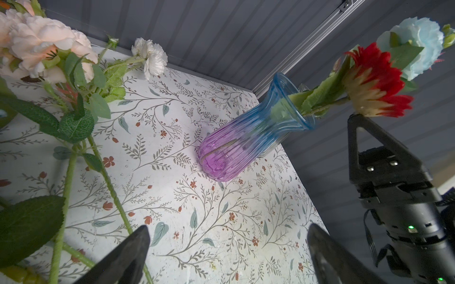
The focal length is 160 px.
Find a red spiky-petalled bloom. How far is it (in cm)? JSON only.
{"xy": [373, 84], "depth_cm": 17.8}
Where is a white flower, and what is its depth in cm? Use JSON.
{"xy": [40, 36], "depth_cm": 18.2}
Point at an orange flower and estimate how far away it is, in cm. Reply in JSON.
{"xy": [109, 164], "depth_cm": 23.7}
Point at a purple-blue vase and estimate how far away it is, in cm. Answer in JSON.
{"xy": [236, 144], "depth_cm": 28.5}
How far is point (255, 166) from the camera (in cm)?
47.7
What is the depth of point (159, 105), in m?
0.350
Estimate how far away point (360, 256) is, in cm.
56.9
